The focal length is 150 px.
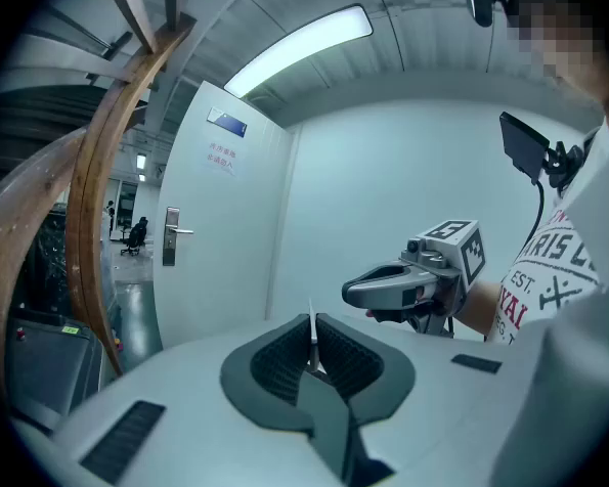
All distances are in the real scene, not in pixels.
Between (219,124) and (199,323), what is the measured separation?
54.62 inches

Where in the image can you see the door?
(224, 254)

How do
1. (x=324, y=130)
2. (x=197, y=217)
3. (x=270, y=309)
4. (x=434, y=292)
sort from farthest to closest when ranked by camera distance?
(x=270, y=309) > (x=324, y=130) > (x=197, y=217) > (x=434, y=292)

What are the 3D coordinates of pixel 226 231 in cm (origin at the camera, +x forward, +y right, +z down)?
(102.1, -54.3, -8.1)

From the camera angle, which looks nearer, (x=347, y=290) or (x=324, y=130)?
(x=347, y=290)

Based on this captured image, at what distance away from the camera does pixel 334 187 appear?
106.9 centimetres

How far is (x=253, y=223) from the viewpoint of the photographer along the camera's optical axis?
1.172 meters

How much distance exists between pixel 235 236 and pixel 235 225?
0.082 m

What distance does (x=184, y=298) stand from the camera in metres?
0.848

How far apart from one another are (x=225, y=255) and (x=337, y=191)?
91.5cm

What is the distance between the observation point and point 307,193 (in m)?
1.193

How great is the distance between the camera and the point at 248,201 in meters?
1.102

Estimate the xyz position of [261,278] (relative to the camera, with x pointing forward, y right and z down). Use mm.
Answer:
(1310, -375, 308)

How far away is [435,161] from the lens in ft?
2.277

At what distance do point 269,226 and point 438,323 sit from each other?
1.259 meters

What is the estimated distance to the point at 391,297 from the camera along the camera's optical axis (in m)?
0.151

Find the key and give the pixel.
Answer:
[312,330]

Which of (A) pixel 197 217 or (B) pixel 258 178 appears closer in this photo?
(A) pixel 197 217

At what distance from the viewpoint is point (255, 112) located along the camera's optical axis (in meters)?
0.964
